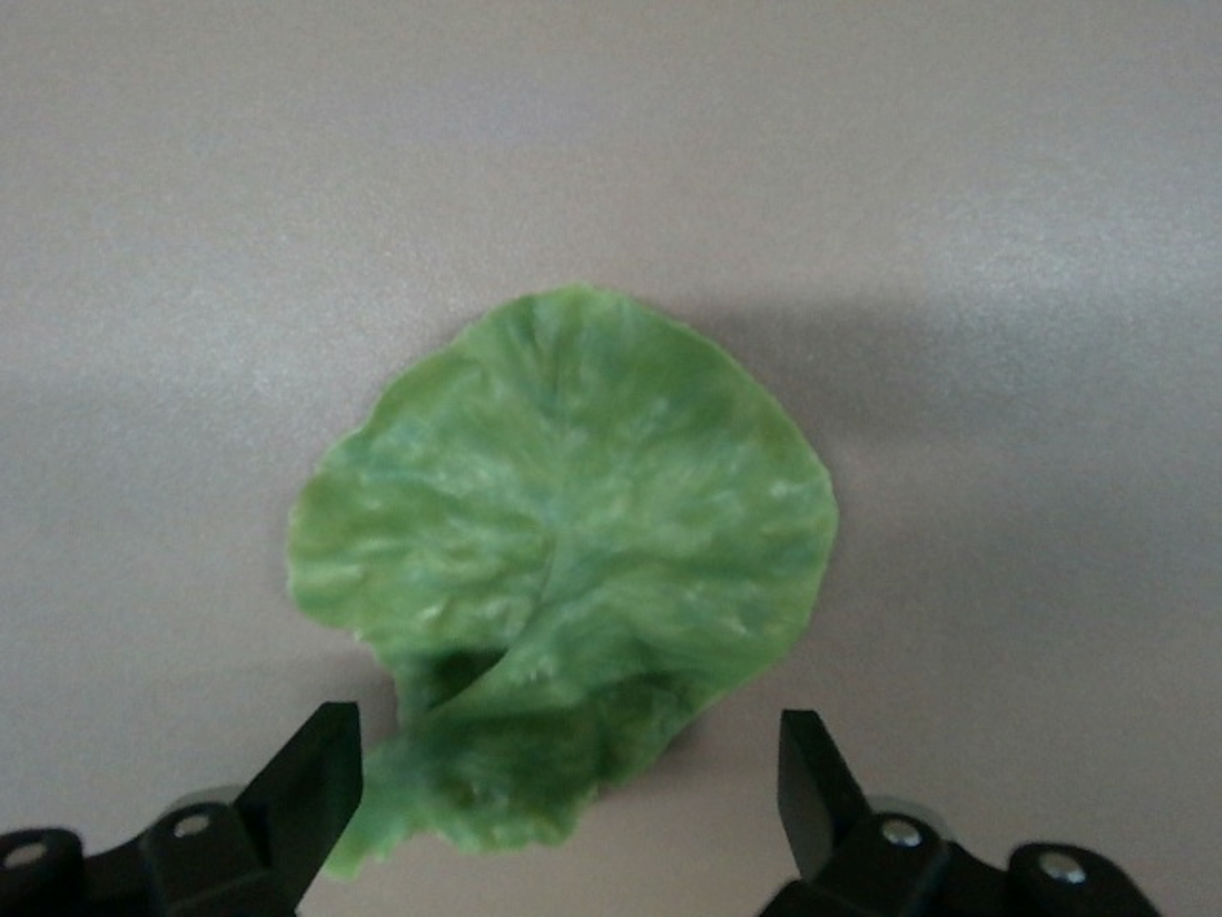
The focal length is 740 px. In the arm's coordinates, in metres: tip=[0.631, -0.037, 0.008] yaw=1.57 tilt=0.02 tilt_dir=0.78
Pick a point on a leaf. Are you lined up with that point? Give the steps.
Leaf: at (564, 554)
Going straight down, the gripper lands at: (570, 743)
Error right in the image ≈ -0.001 m
Error up in the image ≈ 0.041 m
Image right, in the arm's axes = (cos(yaw), sin(yaw)) = (cos(1.57), sin(1.57)) = (0.001, 1.000)
Image up, in the arm's axes = (-sin(yaw), cos(yaw)) = (-1.000, 0.001)
Move = error right * image right + error up * image up = -0.001 * (0.001, 1.000) + 0.041 * (-1.000, 0.001) = (-0.041, -0.001) m
New position = tip + move = (0.631, -0.037) + (-0.041, -0.001) = (0.590, -0.038) m
Distance to move = sqrt((-0.041)^2 + (-0.001)^2) = 0.041 m
Lined up (within 0.02 m)? 0.041 >= 0.02, so no
